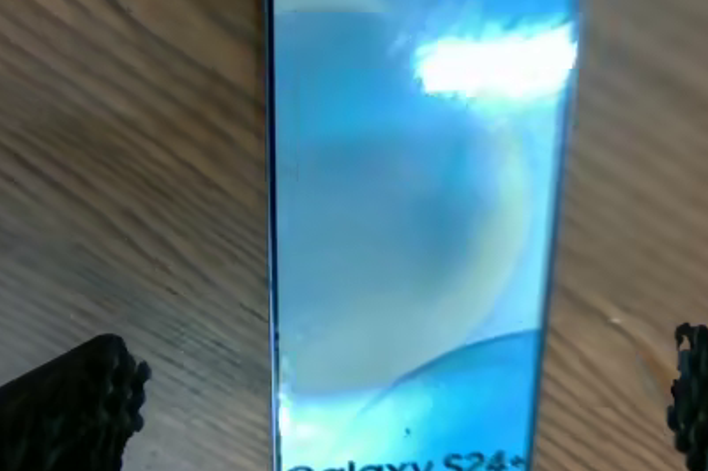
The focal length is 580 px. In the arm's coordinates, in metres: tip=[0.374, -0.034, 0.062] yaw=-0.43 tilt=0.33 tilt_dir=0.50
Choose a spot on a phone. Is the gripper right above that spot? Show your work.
Phone: at (419, 179)
Going straight down, the gripper lands at: (365, 253)
Gap right in the image ≈ 0.014 m
Gap up in the image ≈ 0.020 m
Image right, in the arm's axes = (cos(yaw), sin(yaw)) = (cos(-0.43), sin(-0.43)) = (0.909, -0.417)
Image up, in the arm's axes = (-sin(yaw), cos(yaw)) = (0.417, 0.909)
Move = gap right × image right + gap up × image up = 0.014 × (0.909, -0.417) + 0.020 × (0.417, 0.909) = (0.021, 0.012) m
Target = tip + move = (0.374, -0.034) + (0.021, 0.012) = (0.395, -0.022) m
Distance to move = √(0.021² + 0.012²) = 0.024 m
Lined up (within 0.02 m)? 0.024 ≥ 0.02, so no
